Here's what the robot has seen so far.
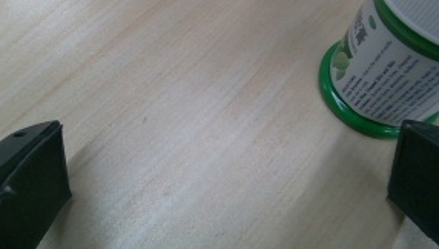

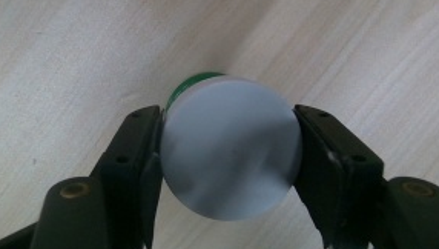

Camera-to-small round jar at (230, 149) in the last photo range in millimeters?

89 mm from the camera.

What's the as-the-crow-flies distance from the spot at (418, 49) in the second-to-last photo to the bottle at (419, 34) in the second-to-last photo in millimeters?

It's about 4 mm.

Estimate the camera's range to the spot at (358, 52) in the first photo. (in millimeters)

The camera is 92 mm from the spot at (358, 52) in the first photo.

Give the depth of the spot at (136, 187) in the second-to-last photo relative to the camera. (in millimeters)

Estimated at 96 mm.

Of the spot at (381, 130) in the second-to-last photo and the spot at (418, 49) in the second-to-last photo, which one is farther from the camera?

That would be the spot at (381, 130) in the second-to-last photo.

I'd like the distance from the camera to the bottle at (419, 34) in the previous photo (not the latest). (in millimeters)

73 mm.

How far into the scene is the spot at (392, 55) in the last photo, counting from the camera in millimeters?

About 155 mm from the camera.

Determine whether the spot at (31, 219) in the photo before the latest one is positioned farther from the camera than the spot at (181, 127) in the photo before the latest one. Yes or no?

No.

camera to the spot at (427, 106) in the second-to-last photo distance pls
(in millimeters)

The camera is 90 mm from the spot at (427, 106) in the second-to-last photo.

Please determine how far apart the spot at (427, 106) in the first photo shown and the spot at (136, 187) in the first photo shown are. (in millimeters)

approx 81 mm

